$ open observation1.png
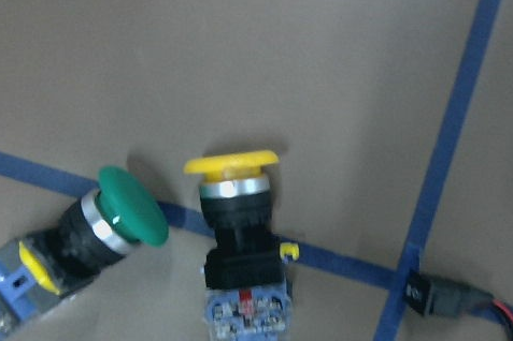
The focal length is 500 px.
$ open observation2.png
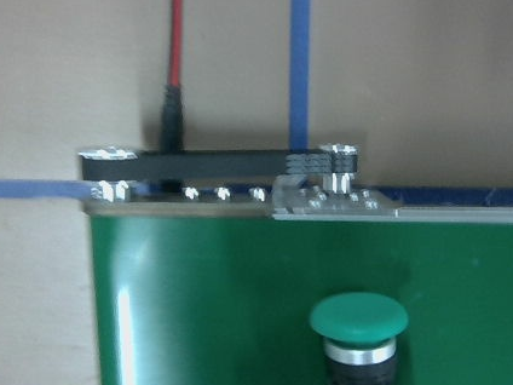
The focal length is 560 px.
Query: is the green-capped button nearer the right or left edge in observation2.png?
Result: right
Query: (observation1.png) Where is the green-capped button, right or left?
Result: left
